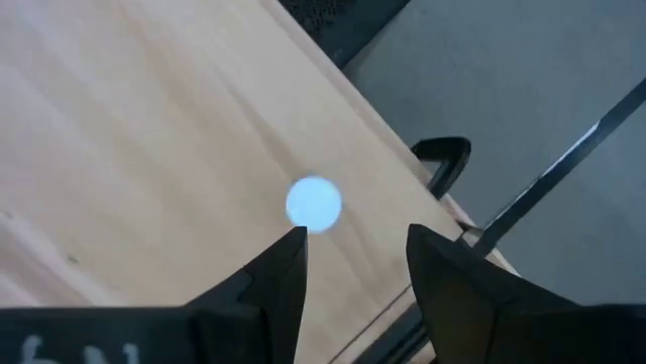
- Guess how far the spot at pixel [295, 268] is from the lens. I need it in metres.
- 0.082 metres.
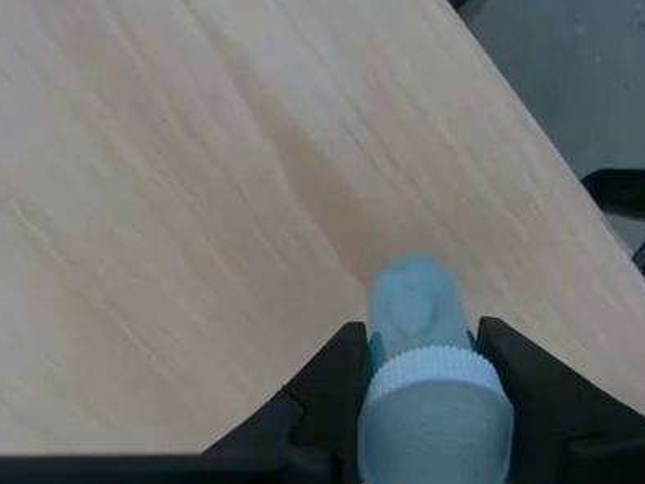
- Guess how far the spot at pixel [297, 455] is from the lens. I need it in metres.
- 0.054 metres.
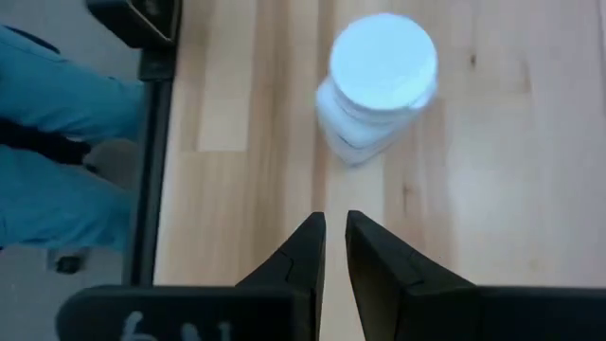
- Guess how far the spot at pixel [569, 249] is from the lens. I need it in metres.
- 0.169 metres.
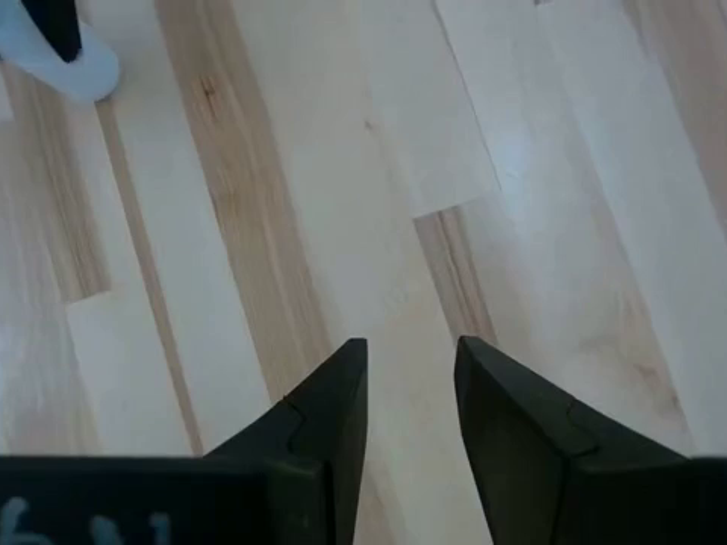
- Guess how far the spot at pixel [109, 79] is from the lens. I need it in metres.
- 0.236 metres.
